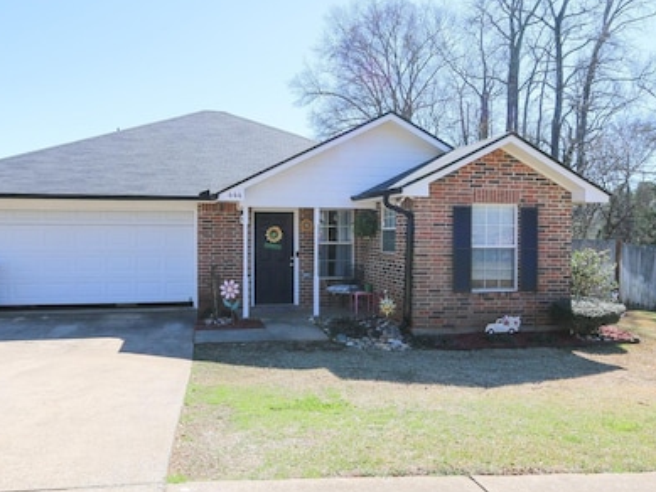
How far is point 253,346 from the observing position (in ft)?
25.9

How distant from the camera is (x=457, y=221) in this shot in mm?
9168

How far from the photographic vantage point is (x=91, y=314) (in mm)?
10067

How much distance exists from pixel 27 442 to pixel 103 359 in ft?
9.71

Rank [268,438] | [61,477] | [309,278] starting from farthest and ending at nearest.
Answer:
[309,278] > [268,438] > [61,477]

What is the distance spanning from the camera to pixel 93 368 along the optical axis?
6.25 metres

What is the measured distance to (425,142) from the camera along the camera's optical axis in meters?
11.0

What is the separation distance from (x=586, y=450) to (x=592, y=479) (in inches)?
21.4

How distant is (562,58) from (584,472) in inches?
978

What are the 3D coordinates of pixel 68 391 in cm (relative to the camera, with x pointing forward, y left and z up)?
(522, 269, -152)

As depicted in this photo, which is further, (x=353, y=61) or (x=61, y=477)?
(x=353, y=61)

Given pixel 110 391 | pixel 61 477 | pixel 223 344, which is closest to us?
pixel 61 477

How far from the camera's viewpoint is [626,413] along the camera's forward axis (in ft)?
17.9

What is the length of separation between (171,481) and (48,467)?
0.90m

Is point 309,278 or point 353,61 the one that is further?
point 353,61

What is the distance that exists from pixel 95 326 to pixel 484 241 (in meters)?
6.87

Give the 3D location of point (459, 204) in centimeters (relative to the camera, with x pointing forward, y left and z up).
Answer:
(918, -211, 68)

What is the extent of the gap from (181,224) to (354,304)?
393cm

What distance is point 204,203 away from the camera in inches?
424

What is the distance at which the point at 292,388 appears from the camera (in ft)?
19.1

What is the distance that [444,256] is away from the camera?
9124 millimetres

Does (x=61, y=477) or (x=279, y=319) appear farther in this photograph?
(x=279, y=319)

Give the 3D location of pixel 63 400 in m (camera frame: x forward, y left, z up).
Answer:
(4.93, 2.59, -1.52)
